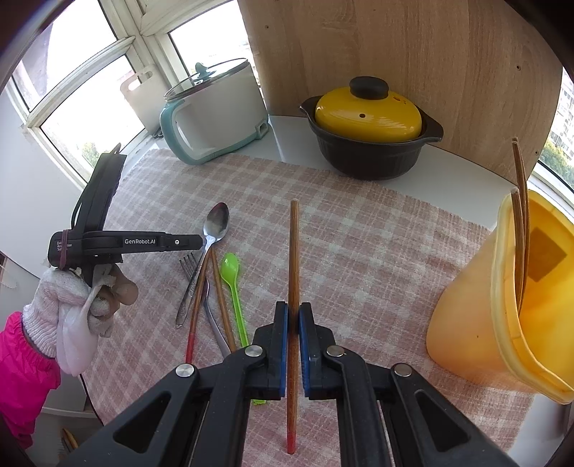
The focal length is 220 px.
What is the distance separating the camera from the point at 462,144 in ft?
0.832

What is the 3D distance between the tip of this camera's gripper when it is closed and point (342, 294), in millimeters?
101

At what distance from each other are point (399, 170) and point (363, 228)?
0.312 feet

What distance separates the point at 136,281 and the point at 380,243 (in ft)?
1.135

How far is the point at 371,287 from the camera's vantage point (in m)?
0.211

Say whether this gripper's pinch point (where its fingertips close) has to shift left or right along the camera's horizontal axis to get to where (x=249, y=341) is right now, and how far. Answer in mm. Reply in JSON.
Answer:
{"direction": "left", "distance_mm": 41}

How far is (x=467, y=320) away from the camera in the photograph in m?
0.097

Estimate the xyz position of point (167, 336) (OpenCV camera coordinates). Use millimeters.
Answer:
(-151, 107, 230)

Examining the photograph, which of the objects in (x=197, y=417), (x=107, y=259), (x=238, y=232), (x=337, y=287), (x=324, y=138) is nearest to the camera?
(x=197, y=417)

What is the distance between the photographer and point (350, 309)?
20.6 centimetres

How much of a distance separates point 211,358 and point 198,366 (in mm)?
20

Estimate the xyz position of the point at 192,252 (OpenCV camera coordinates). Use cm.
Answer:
(-13.0, 0.3, 28.0)

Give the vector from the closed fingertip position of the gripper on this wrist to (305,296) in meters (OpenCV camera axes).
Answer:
(0.015, 0.011, 0.093)

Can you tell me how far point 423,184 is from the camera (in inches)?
10.17

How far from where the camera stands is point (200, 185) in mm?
345

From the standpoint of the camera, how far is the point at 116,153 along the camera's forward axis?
0.153m

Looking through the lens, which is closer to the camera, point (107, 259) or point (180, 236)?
point (107, 259)

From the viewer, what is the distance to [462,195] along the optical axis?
23.8cm

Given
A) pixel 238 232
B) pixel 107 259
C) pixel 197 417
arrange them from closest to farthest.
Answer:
pixel 197 417 < pixel 107 259 < pixel 238 232

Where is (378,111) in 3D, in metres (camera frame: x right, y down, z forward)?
(0.104, -0.160, 0.203)

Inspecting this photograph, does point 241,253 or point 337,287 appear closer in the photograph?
point 337,287

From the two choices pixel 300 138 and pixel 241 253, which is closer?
pixel 241 253

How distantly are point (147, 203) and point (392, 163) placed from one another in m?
0.429

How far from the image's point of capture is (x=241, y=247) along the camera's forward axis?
0.874 ft

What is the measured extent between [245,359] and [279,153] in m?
0.337

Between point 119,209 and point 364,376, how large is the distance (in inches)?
21.56

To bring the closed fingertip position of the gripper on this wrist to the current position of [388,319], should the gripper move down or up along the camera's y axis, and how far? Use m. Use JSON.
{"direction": "down", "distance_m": 0.031}
